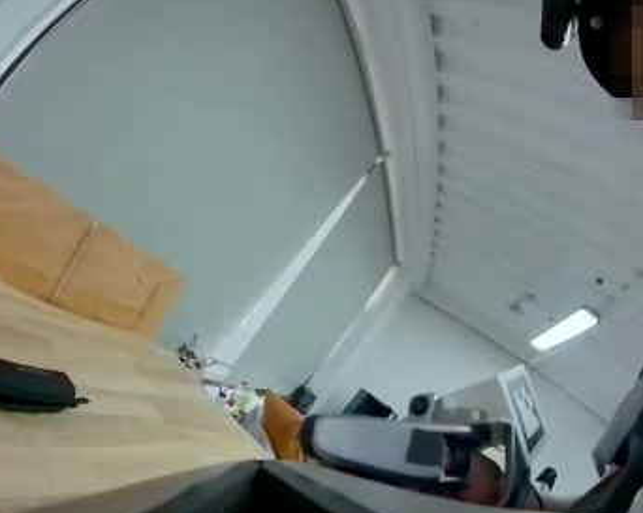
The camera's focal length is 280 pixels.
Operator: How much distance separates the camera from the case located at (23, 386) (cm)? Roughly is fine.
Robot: That's 21 centimeters.
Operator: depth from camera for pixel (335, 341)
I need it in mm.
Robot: Maybe 3066 millimeters.
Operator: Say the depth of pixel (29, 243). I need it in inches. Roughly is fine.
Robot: Looks like 18 inches.
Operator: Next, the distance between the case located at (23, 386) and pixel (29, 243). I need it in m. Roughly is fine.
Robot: Somewhere around 0.46 meters.
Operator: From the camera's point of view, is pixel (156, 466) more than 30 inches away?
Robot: No.
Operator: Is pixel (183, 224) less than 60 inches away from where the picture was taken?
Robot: Yes.
